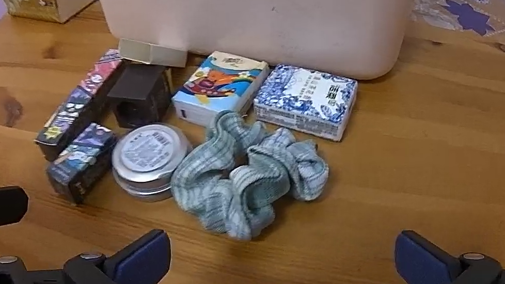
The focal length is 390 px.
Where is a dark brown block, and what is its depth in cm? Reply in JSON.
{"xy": [139, 95], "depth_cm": 25.3}
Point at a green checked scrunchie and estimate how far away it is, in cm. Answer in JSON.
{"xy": [248, 178], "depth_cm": 19.2}
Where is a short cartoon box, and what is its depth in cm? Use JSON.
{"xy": [82, 162], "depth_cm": 22.2}
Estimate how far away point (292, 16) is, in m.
0.267
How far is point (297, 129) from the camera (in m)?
0.272
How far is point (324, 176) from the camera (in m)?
0.220
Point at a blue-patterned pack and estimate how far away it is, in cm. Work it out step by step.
Position in the image: (307, 100)
Opposite edges: (259, 89), (350, 112)
Apparent size = sqrt((350 - 259)^2 + (112 - 89)^2) = 94 px
True size: about 6.6 cm
Distance from the camera = focal length * true size / apparent size = 390 * 6.6 / 94 = 27.4 cm
